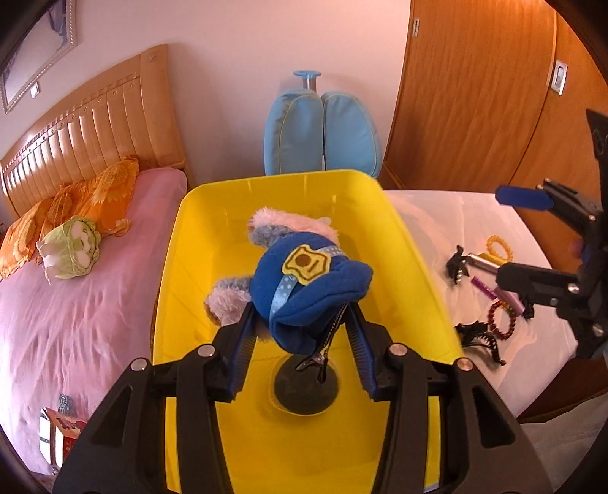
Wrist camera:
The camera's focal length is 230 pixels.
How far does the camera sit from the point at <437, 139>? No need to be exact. ~75 centimeters
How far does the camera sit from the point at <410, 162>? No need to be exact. ~98 centimeters
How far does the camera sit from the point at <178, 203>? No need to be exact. ~86 centimeters
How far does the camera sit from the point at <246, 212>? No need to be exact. ~31 centimeters
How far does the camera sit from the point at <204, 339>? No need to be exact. ~24 centimeters
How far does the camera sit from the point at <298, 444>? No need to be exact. ~18 centimeters
